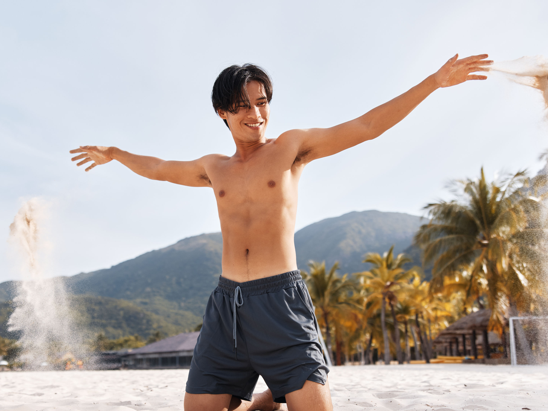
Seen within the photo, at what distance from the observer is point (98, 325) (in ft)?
242

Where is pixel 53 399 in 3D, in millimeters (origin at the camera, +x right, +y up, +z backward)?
(-1892, -1662, -3662)

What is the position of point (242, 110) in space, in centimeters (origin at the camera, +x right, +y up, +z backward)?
(-17, 51, -234)

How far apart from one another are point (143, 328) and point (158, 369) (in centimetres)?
5695

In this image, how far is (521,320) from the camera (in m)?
16.5

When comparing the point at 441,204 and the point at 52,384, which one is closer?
the point at 52,384

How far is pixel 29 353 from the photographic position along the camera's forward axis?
30015mm

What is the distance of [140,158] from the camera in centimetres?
296

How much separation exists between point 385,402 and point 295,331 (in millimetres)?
1538

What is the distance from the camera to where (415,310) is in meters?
30.2

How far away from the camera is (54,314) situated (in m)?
15.4

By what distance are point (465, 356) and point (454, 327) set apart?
13.6 metres

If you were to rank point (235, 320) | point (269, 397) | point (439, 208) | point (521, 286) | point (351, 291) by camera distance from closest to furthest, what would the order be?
1. point (235, 320)
2. point (269, 397)
3. point (521, 286)
4. point (439, 208)
5. point (351, 291)

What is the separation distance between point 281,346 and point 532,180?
16.6 m

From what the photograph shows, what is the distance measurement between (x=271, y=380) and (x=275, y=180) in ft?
3.20

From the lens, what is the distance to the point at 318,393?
1.97 meters

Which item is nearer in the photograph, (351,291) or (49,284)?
(49,284)

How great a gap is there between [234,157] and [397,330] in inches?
1080

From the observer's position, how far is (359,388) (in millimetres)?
4554

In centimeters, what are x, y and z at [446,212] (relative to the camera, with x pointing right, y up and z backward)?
(712, -28, -1888)

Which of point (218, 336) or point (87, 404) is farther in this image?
point (87, 404)

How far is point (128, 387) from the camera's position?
5.17 metres

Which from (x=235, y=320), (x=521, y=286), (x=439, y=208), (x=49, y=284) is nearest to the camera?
(x=235, y=320)
